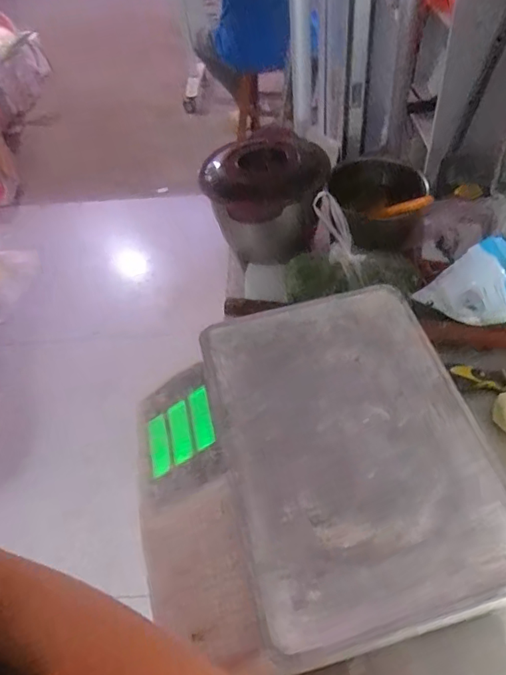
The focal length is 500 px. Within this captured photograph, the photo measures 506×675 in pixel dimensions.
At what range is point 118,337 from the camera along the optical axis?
1659 mm

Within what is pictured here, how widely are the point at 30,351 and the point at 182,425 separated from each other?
1.207 metres

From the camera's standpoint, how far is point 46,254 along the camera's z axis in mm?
1801

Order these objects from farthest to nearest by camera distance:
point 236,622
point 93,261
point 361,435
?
point 93,261
point 361,435
point 236,622

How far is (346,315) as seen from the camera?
590 millimetres

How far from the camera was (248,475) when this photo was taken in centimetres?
48.7

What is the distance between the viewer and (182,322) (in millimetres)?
1634

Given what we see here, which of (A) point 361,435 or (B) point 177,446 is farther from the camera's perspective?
(B) point 177,446

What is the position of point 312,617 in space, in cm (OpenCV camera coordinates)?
(4.8, 22.1, 40.5)

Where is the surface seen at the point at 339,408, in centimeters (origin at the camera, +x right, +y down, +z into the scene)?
(8.8, 7.2, 51.1)

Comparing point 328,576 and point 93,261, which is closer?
point 328,576

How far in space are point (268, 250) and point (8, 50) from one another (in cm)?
196.6

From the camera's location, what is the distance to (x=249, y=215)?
697 millimetres

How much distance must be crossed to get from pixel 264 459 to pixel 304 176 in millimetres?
408

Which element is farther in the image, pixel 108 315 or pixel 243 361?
pixel 108 315

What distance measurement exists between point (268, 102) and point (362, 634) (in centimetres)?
231.8

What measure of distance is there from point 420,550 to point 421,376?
0.582 ft

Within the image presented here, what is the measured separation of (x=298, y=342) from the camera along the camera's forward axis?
0.577 metres

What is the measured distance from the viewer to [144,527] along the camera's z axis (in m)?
0.538

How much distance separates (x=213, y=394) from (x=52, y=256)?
1463 mm

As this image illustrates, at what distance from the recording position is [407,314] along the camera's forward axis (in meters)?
0.573

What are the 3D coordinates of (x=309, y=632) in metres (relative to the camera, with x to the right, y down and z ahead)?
(0.044, 0.227, 0.396)

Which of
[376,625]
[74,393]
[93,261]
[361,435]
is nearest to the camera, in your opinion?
[376,625]
